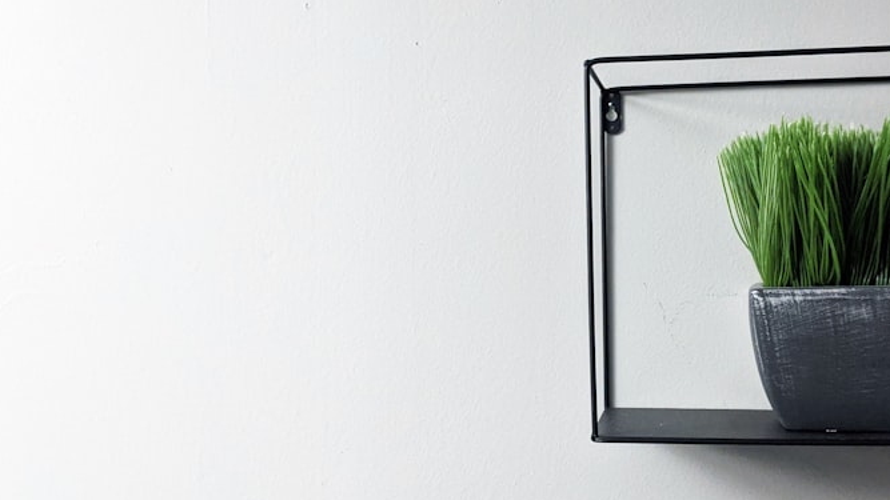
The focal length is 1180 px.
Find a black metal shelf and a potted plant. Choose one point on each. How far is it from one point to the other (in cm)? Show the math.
Black metal shelf: pixel (863, 70), depth ≈ 82.2 cm
Potted plant: pixel (843, 262), depth ≈ 73.0 cm
Gap across the image ≈ 13.8 cm
Depth gap = 82.2 − 73.0 = 9.2 cm
Total distance = √(gap across the image² + depth gap²) = √(13.8² + 9.2²) = 16.6 cm
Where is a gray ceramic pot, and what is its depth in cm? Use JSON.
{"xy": [842, 354], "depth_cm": 71.9}
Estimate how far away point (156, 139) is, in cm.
88.7
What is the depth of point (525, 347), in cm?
84.6
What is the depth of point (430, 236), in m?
0.856
